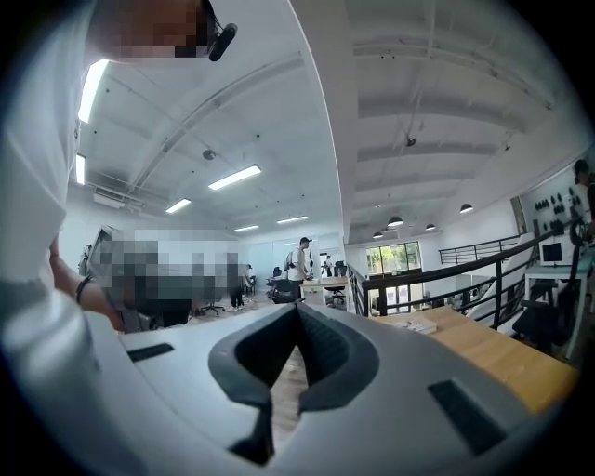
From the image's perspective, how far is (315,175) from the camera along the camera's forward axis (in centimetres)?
379.9

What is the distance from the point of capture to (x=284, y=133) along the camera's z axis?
7.746ft

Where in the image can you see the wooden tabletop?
[493,358]

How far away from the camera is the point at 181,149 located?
2218mm

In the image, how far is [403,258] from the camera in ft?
21.02

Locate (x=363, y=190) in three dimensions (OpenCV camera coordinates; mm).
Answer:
(2314, -1562, 4468)

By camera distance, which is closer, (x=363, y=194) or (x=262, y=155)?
(x=262, y=155)

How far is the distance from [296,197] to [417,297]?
8456 millimetres

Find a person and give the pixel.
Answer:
(300,260)

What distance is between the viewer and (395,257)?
21.617ft

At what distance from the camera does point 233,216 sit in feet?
19.91

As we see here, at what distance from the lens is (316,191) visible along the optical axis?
472.3cm

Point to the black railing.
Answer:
(447, 272)

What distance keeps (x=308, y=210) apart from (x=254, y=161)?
329.8 centimetres

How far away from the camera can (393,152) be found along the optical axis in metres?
2.83

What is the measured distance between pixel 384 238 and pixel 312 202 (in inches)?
178.41

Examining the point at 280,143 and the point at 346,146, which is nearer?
the point at 346,146

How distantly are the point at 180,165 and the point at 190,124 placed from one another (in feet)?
4.91

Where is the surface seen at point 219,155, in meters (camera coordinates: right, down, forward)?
(-1.652, -1.723, 2.584)
